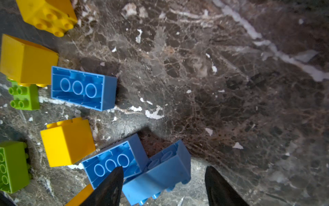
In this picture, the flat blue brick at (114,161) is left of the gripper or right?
left
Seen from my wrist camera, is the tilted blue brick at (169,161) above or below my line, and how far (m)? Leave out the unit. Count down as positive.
-0.011
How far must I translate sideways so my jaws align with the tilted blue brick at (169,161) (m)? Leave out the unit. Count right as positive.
0.006
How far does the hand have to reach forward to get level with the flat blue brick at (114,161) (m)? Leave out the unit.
0.020
